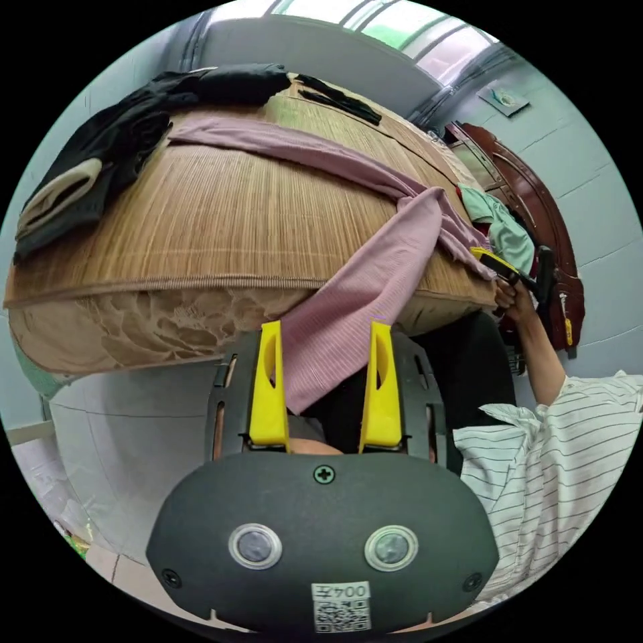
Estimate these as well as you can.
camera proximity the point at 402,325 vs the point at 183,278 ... the point at 183,278
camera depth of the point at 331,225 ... 10.6 inches
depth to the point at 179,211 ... 6.9 inches
